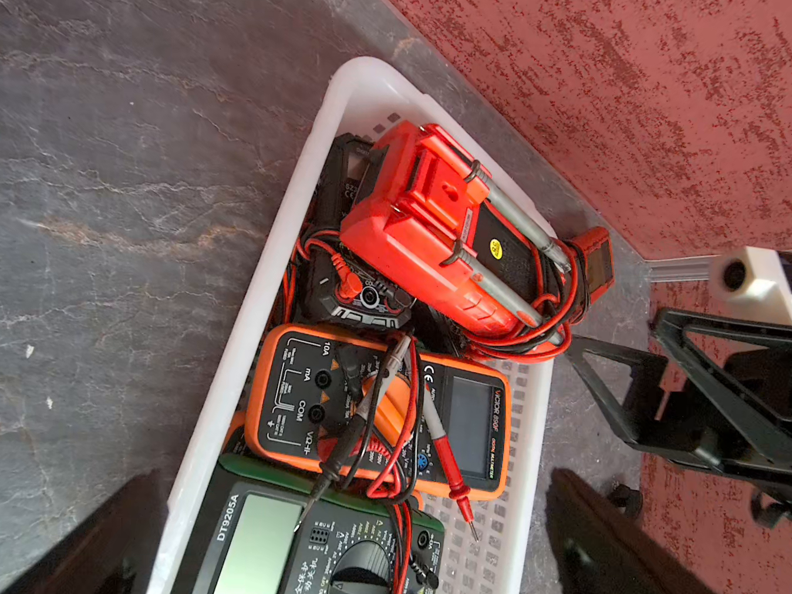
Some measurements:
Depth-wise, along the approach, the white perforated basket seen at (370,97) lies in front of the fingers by 20.5 centimeters.
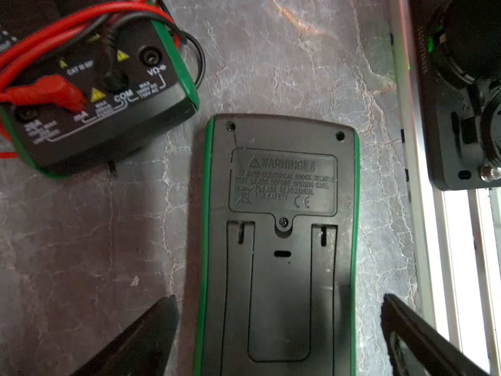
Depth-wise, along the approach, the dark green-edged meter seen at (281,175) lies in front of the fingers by 4.8 centimeters.
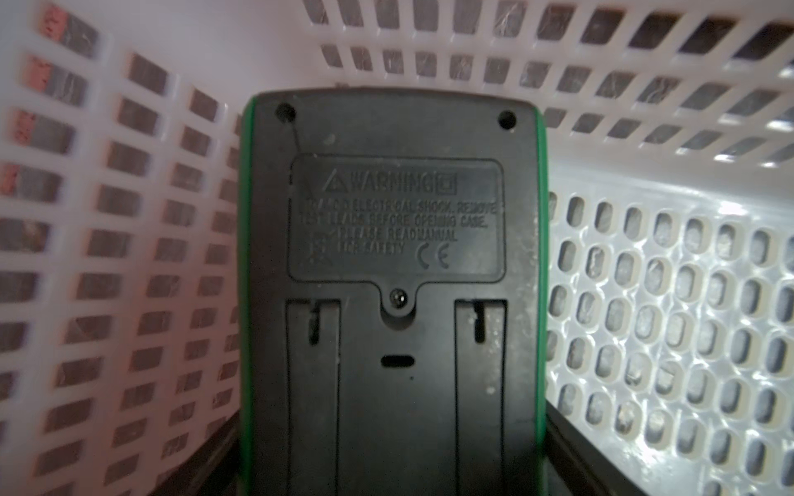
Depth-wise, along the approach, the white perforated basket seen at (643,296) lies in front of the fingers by 3.6 centimeters.
